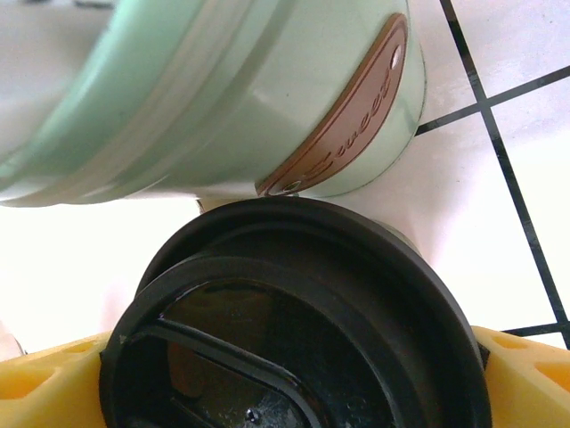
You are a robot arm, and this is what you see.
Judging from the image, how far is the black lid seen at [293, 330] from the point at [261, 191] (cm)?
Straight line: 4.3 centimeters.
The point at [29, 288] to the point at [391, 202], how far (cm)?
Just about 23.9 centimeters.
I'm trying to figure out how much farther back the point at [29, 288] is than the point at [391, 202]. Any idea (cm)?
Estimated 6.2 centimeters.
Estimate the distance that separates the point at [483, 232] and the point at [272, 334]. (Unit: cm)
Somewhere around 13.1 centimeters.
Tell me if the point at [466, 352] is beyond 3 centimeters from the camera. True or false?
True
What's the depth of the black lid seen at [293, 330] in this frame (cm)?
6.3 centimeters or so.
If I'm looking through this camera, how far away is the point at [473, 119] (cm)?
It's 15.6 centimeters away.
